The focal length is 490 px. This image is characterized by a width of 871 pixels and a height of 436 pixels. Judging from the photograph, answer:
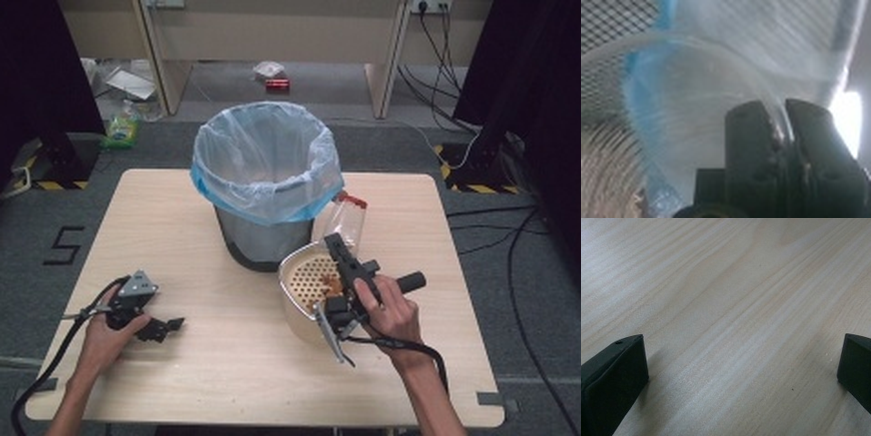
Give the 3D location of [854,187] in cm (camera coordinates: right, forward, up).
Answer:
(2.0, 7.6, -1.2)

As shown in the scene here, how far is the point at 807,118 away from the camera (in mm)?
99

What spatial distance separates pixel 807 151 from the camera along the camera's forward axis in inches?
3.40

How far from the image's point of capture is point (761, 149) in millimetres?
88

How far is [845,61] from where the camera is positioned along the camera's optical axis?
0.606 ft

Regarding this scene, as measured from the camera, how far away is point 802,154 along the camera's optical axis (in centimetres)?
8.6

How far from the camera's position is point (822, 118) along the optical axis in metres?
0.099

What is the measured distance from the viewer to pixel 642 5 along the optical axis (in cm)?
18.4

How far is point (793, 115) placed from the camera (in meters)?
0.103

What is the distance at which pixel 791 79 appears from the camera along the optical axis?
182 mm
